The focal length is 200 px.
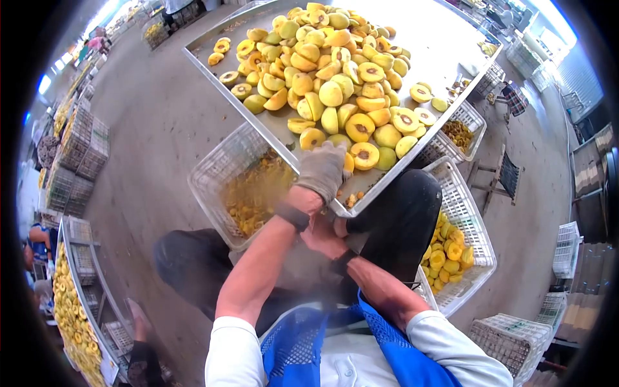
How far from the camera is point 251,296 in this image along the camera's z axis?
271 millimetres

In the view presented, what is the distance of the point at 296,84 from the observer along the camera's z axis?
44.9cm

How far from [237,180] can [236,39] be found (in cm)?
70.2

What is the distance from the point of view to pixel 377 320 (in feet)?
0.801

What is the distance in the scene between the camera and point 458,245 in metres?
0.654

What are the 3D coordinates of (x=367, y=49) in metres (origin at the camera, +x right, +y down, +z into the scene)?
(0.147, -0.446, 0.453)

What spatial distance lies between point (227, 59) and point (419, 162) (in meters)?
1.027

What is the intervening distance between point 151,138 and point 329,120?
4.357 feet

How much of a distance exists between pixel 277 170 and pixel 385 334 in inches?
30.86

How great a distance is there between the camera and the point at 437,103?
1.707 feet

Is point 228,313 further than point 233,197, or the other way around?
point 233,197

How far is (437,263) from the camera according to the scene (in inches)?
26.72

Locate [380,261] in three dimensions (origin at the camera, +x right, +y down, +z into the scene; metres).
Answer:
(0.142, 0.143, 0.422)

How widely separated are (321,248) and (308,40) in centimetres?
58.0

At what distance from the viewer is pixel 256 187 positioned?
0.844 metres

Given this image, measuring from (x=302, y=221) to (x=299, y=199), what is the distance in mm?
40

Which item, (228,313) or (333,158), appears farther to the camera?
(333,158)

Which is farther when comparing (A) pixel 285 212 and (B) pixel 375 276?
(B) pixel 375 276

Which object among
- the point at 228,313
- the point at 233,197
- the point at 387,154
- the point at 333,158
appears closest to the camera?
the point at 228,313

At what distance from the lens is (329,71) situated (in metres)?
0.424

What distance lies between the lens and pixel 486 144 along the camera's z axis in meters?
0.957

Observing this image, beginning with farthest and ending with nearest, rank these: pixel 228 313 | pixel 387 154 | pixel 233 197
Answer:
pixel 233 197
pixel 387 154
pixel 228 313

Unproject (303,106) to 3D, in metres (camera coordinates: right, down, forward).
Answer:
(-0.037, -0.233, 0.461)
